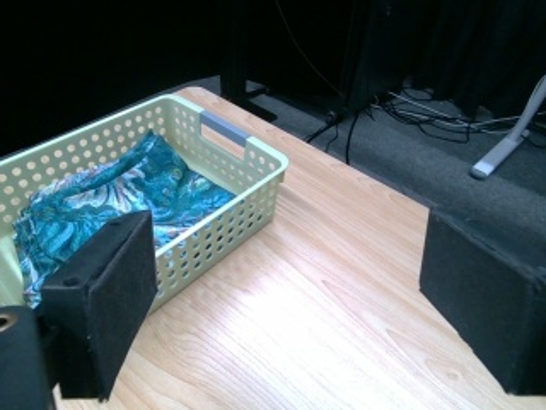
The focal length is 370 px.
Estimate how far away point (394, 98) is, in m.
2.004
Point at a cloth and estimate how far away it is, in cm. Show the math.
Location: (144, 181)
Edge pixels: (20, 260), (190, 170)
Apparent span = sqrt((190 - 20)^2 + (260 - 170)^2) = 192 px
True span ≈ 21.3 cm
Distance = focal length * true span / apparent span = 370 * 21.3 / 192 = 41.0 cm
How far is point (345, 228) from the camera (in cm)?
43.7
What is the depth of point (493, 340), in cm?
7.4
